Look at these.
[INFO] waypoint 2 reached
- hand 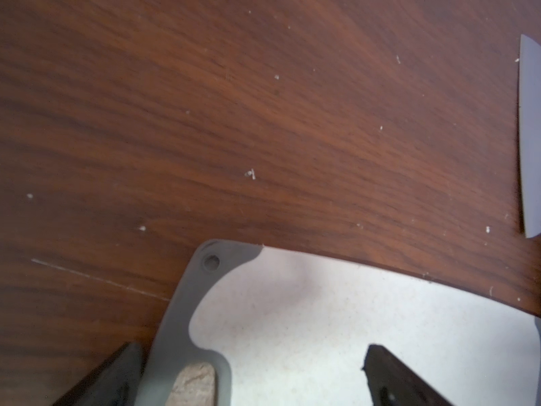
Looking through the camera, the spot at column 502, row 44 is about 20 cm away.
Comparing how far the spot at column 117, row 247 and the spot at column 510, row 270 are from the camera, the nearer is the spot at column 117, row 247.
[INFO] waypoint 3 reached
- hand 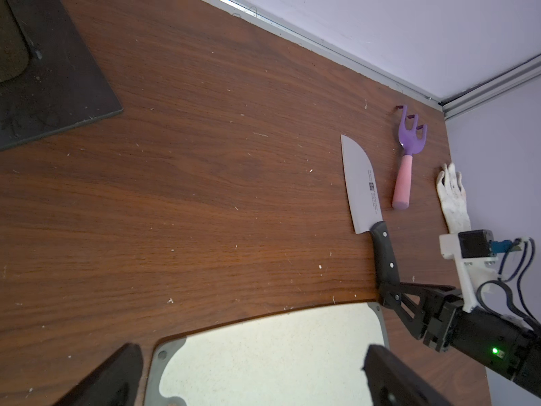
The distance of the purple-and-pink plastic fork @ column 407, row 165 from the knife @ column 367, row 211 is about 13 cm.
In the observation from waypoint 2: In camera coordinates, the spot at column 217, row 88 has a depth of 10 cm.
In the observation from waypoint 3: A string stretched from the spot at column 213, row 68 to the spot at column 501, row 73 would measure 70 cm.
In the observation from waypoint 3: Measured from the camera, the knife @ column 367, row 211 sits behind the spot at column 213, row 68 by 9 cm.
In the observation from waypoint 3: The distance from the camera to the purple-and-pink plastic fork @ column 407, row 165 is 45 cm.
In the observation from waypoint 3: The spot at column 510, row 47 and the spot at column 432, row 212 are 36 cm apart.
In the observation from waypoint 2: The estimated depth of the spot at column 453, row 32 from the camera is 17 cm.
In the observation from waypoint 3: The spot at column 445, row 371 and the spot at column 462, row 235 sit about 28 cm from each other.
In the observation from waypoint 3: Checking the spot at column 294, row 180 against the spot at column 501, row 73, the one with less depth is the spot at column 294, row 180.
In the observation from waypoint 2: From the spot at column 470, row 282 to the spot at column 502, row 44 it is 17 cm.
